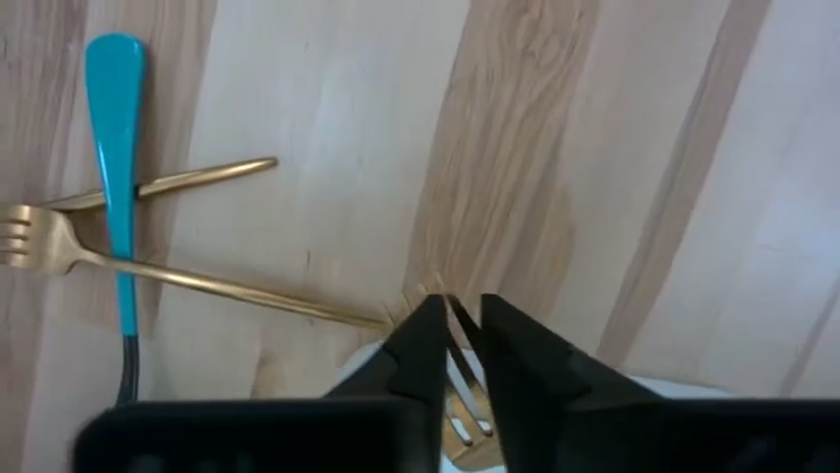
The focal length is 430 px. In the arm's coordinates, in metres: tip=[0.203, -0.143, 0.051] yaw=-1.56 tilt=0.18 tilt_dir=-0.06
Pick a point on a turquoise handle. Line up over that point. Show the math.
Turquoise handle: at (114, 58)
Where the gripper would land: (448, 264)
Offset right in the image ≈ -0.118 m
Offset up in the image ≈ 0.076 m
Image right, in the arm's axes = (cos(yaw), sin(yaw)) = (cos(-1.56), sin(-1.56)) = (0.011, -1.000)
Image up, in the arm's axes = (-sin(yaw), cos(yaw)) = (1.000, 0.011)
Move = offset right * image right + offset up * image up = -0.118 * (0.011, -1.000) + 0.076 * (1.000, 0.011) = (0.075, 0.119) m
Target = tip + move = (0.203, -0.143) + (0.075, 0.119) = (0.278, -0.024) m
Length of the move = sqrt(0.075^2 + 0.119^2) = 0.141 m
Already lined up (within 0.02 m)? 0.141 >= 0.02, so no
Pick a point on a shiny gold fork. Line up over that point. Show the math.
Shiny gold fork: at (42, 248)
Where the gripper would land: (448, 264)
Offset right in the image ≈ -0.157 m
Offset up in the image ≈ 0.008 m
Image right, in the arm's axes = (cos(yaw), sin(yaw)) = (cos(-1.56), sin(-1.56)) = (0.011, -1.000)
Image up, in the arm's axes = (-sin(yaw), cos(yaw)) = (1.000, 0.011)
Move = offset right * image right + offset up * image up = -0.157 * (0.011, -1.000) + 0.008 * (1.000, 0.011) = (0.006, 0.157) m
Target = tip + move = (0.203, -0.143) + (0.006, 0.157) = (0.209, 0.014) m
Length of the move = sqrt(0.006^2 + 0.157^2) = 0.157 m
Already lined up (within 0.02 m)? 0.157 >= 0.02, so no
